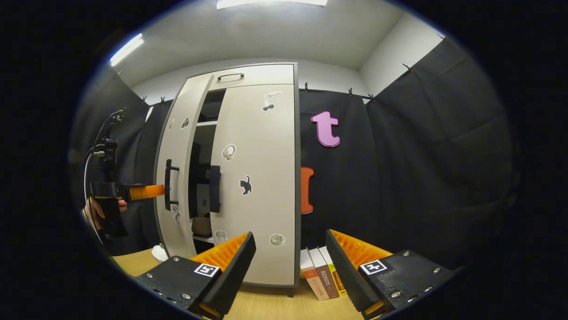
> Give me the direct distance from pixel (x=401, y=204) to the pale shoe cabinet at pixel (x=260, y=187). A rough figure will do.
It comes to 79 cm.
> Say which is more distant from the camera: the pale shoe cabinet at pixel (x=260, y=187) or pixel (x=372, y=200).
That's pixel (x=372, y=200).
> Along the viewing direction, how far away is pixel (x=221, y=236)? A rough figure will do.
Close to 31 cm.
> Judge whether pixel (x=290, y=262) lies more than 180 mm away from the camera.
Yes.
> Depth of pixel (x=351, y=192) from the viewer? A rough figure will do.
79 cm from the camera.
